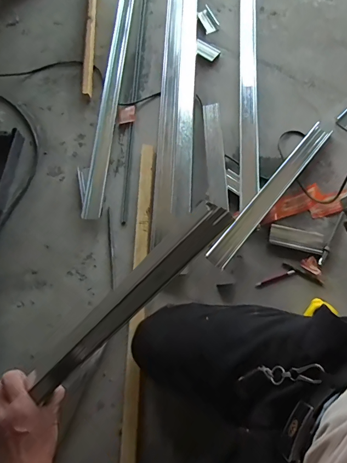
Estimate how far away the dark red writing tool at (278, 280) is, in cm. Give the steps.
Edges: (256, 288), (294, 269)
Physical size across the line of sight ≈ 10.1 cm
Size in the image = sqrt((294 - 256)^2 + (288 - 269)^2) = 42 px
Focal length ≈ 350 px
Distance from the camera = focal length * physical size / size in the image = 350 * 10.1 / 42 = 84.2 cm
